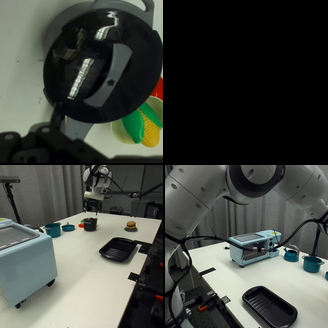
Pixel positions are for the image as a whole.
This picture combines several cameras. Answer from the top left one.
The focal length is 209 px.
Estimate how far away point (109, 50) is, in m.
0.17
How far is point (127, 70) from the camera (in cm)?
18.8
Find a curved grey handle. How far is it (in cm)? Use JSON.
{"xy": [108, 80], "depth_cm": 17.8}
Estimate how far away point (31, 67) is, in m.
0.26
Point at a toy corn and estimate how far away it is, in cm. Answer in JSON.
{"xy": [149, 129], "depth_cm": 27.0}
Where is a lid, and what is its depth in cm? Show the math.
Location: (141, 74)
Edge pixels: (76, 119), (129, 13)
Apparent span = √((129 - 76)² + (119 - 13)²) = 119 px
Actual span ≈ 10.5 cm
Distance = focal length · actual span / apparent span = 209 · 10.5 / 119 = 18.4 cm
